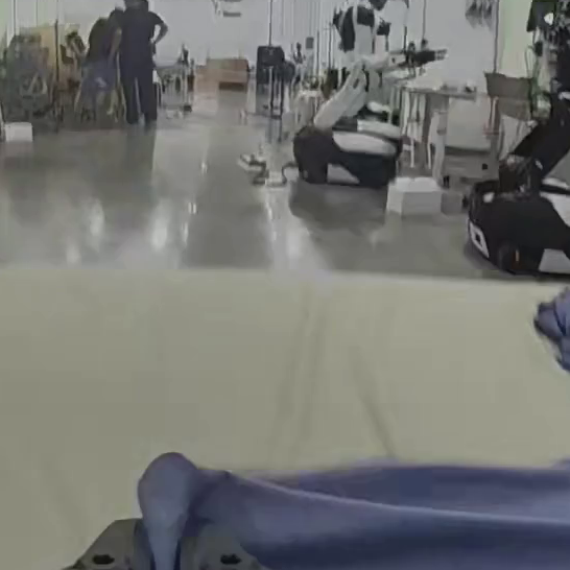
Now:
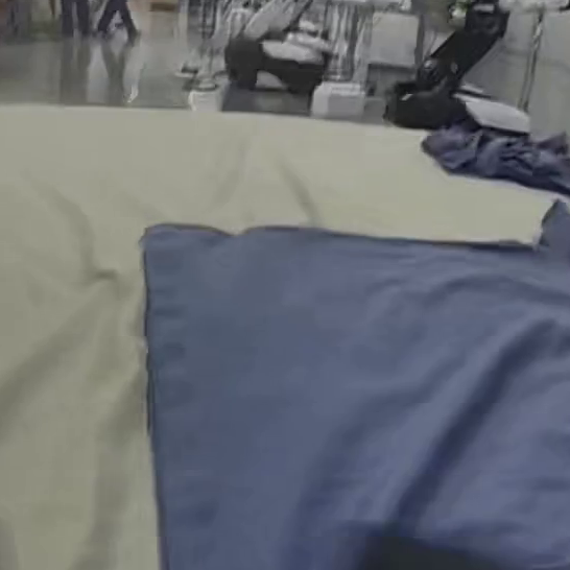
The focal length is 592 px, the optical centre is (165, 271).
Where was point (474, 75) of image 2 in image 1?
[559, 169]
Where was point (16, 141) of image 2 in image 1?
[31, 340]
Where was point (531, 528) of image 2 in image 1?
out of view
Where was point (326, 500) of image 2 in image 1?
out of view
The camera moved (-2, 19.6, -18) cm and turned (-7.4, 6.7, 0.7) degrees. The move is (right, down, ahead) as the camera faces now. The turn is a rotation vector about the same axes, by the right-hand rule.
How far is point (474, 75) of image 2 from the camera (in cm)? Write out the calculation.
In image 1: (559, 169)
Lens distortion: too large to triangulate
Depth by eye ≈ 397.6 cm
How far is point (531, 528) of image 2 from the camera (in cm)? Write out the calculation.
In image 1: out of view, so can't triangulate
Depth by eye ≈ 25.3 cm
